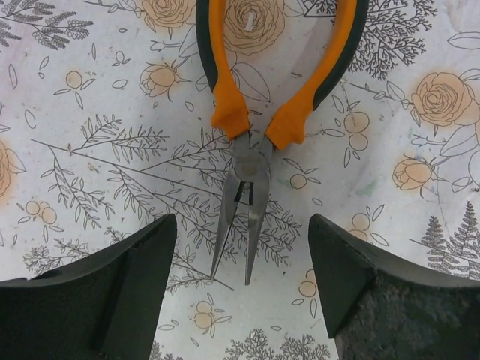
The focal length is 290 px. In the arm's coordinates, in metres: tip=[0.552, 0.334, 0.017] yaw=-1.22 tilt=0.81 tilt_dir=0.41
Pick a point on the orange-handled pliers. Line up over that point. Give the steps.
Orange-handled pliers: at (229, 109)
Where the gripper would land: (242, 217)
Offset right in the picture ≈ -0.004 m
Offset up in the picture ≈ 0.053 m
Picture right, in the arm's axes = (cos(yaw), sin(yaw)) = (cos(-1.22), sin(-1.22)) = (0.344, -0.939)
Picture up, in the arm's axes = (-sin(yaw), cos(yaw)) = (0.939, 0.344)
Move = offset right · picture right + offset up · picture up = -0.004 · (0.344, -0.939) + 0.053 · (0.939, 0.344) = (0.048, 0.022) m
Goal = tip + move = (0.552, 0.334) + (0.048, 0.022) = (0.600, 0.356) m
Distance to move = √(0.048² + 0.022²) = 0.053 m
Lined up before moving (within 0.02 m)? 0.053 ≥ 0.02, so no
